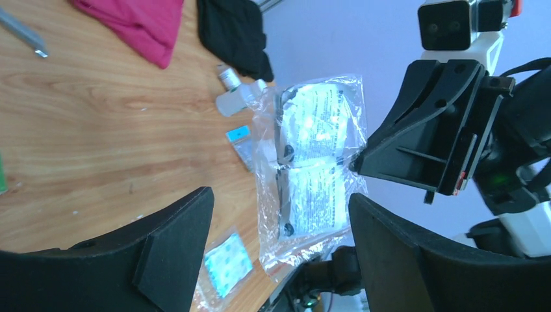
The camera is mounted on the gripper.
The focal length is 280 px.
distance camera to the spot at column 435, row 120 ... 212 millimeters
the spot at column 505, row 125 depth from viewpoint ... 254 millimeters
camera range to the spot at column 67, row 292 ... 54 millimeters
